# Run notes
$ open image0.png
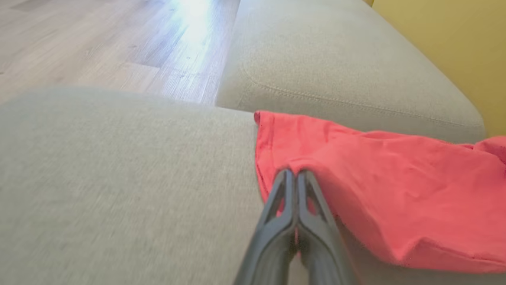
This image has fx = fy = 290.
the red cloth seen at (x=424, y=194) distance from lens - 24.1 centimetres.
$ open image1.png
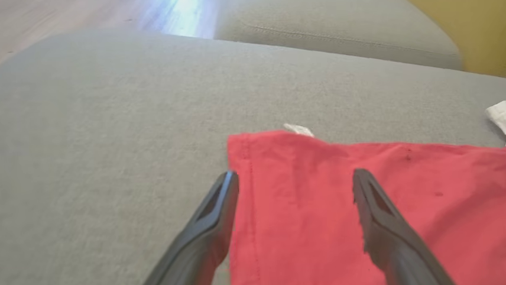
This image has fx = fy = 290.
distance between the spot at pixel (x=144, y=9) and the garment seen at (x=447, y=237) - 158.4 centimetres.
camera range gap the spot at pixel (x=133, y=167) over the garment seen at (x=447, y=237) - 3.9 centimetres.
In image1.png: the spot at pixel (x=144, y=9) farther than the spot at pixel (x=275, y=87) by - 114.0 centimetres.
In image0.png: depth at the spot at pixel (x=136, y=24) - 147.4 centimetres.
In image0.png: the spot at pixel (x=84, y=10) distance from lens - 149.1 centimetres.
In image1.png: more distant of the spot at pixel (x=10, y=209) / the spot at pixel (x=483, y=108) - The spot at pixel (x=483, y=108).
